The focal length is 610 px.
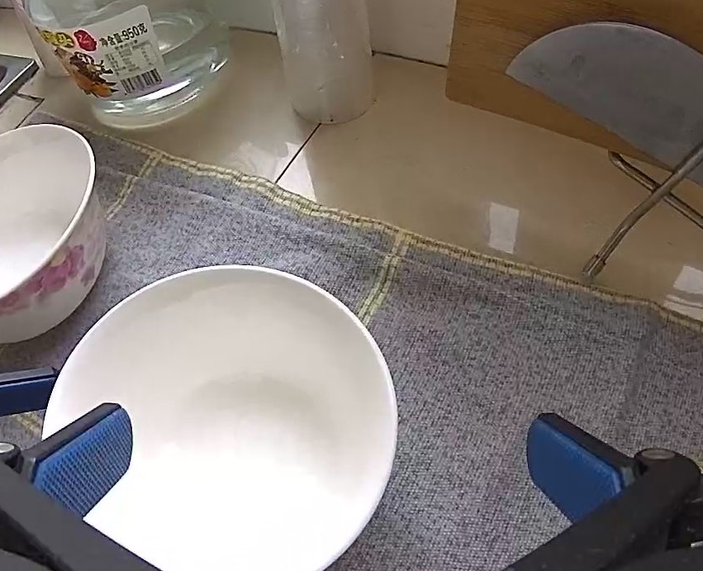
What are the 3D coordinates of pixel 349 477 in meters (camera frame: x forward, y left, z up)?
(0.179, 0.000, -0.058)

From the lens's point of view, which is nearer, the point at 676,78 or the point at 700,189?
the point at 676,78

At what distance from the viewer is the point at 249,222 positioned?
274 mm

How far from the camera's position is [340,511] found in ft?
0.56

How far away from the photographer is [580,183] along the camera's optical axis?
27.6cm

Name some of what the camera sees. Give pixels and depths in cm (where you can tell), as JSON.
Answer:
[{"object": "grey checked cloth", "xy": [519, 349], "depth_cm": 23.2}, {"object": "glass jar", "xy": [122, 11]}]

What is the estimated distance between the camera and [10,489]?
7.2 centimetres

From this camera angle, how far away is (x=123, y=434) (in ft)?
0.40

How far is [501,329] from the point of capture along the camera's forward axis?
237 mm

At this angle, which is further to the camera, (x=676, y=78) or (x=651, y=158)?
(x=651, y=158)

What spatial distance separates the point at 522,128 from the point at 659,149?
108 mm

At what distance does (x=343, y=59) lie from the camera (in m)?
0.29

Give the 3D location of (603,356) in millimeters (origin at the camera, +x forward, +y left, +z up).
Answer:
(226, -99, -28)

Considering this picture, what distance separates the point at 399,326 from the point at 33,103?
0.30 metres

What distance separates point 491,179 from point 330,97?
3.62 inches

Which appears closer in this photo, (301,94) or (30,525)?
(30,525)

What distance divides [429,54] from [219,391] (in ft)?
0.73

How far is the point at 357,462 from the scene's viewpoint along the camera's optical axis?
7.06 inches
